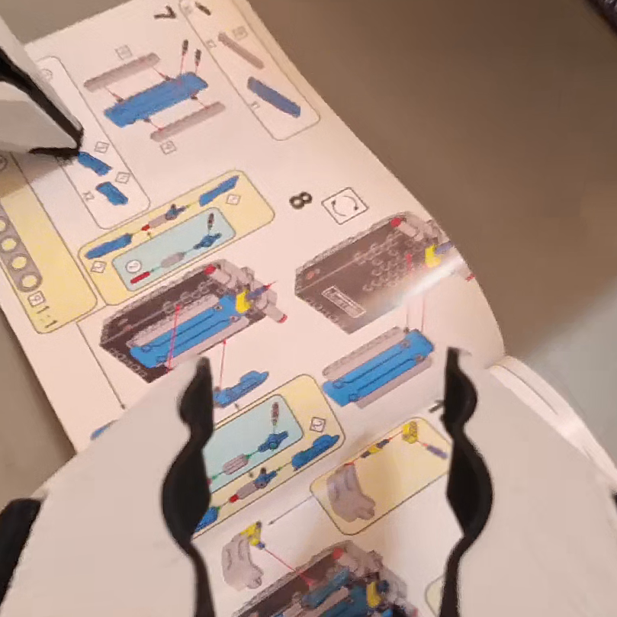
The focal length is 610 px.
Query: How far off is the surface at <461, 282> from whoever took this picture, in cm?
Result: about 19.1 centimetres
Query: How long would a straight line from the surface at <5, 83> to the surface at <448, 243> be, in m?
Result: about 0.136 metres
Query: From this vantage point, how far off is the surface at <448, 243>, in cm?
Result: about 19.5 centimetres
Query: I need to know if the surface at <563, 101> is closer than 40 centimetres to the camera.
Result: yes
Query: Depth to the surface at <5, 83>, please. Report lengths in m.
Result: about 0.194 metres
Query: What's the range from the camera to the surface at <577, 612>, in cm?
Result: about 6.6 centimetres
